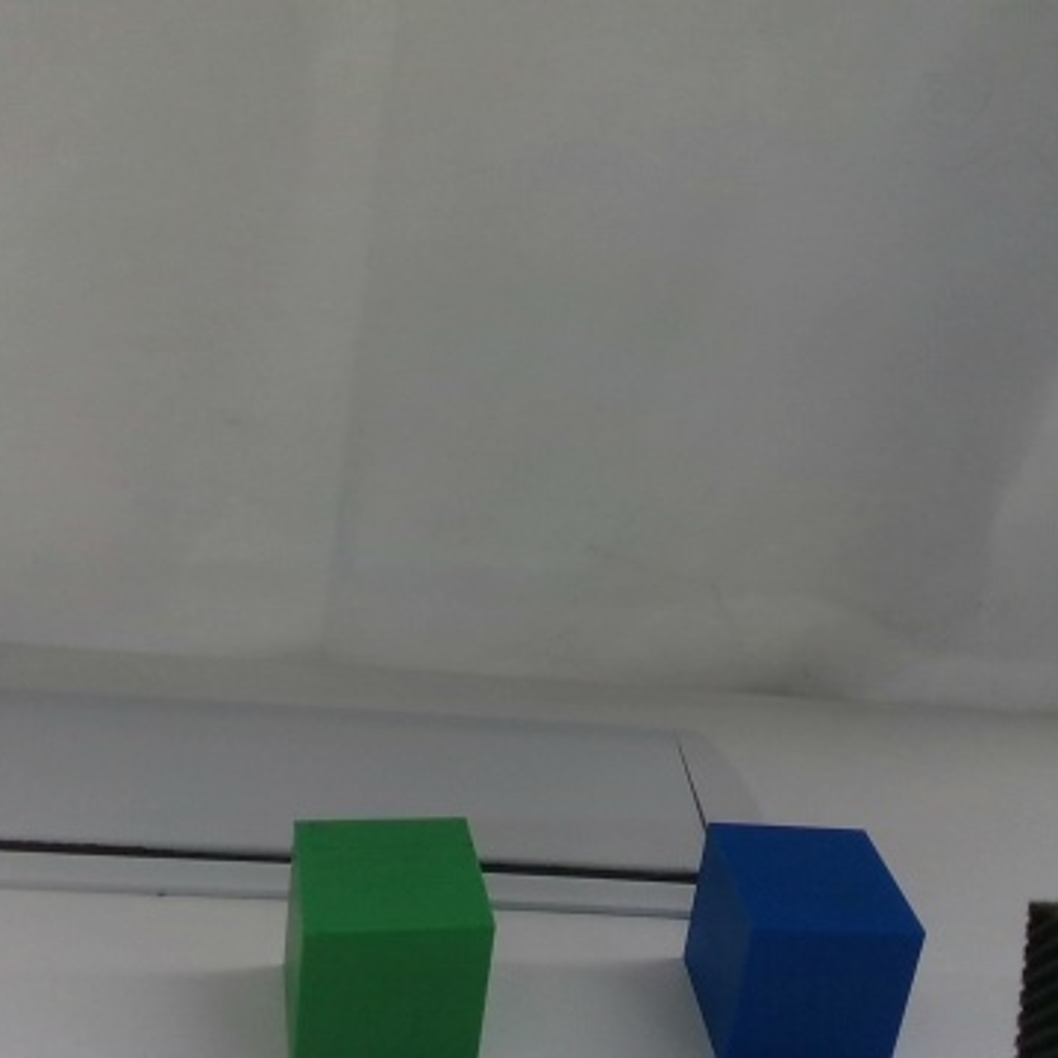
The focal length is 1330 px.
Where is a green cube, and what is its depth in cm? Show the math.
Pixel: (389, 933)
Opposite edges: (289, 937), (495, 937)
Apparent size = 495 - 289 = 206 px
True size ~ 4.9 cm
Depth = focal length * true size / apparent size = 1330 * 4.9 / 206 = 31.6 cm
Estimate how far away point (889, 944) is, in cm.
34.1
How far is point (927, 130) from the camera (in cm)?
50.2
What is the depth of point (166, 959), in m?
0.383
